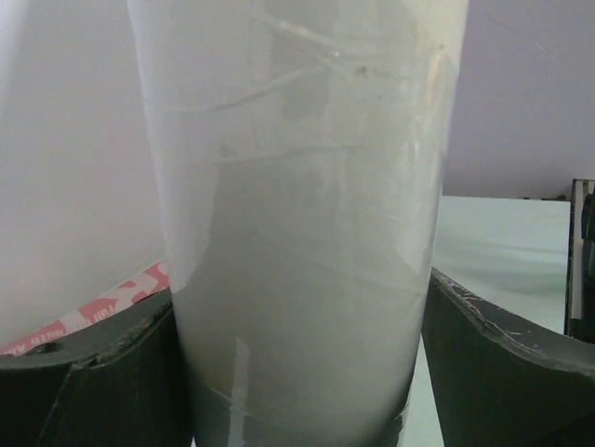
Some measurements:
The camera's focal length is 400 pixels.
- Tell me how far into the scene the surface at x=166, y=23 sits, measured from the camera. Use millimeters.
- 70 millimeters.
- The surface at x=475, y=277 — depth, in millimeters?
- 539 millimeters.
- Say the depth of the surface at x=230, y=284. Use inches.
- 3 inches.
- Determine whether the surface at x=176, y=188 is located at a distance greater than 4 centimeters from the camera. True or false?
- True.
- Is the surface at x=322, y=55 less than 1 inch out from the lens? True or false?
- False.
